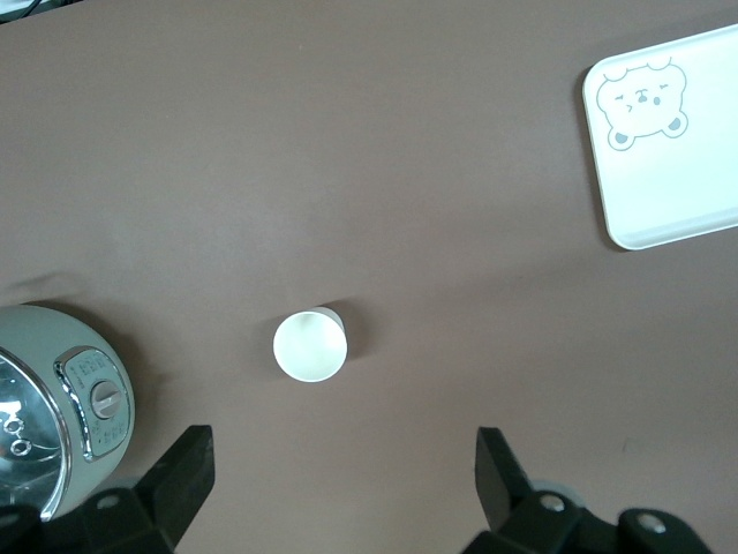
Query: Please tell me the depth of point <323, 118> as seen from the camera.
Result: 52.0 cm
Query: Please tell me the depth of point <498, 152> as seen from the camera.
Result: 52.2 cm
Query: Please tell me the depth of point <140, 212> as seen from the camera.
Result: 53.6 cm
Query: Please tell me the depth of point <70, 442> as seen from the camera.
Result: 43.7 cm
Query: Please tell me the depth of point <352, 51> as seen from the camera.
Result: 51.1 cm
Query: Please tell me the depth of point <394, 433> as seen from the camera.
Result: 56.6 cm
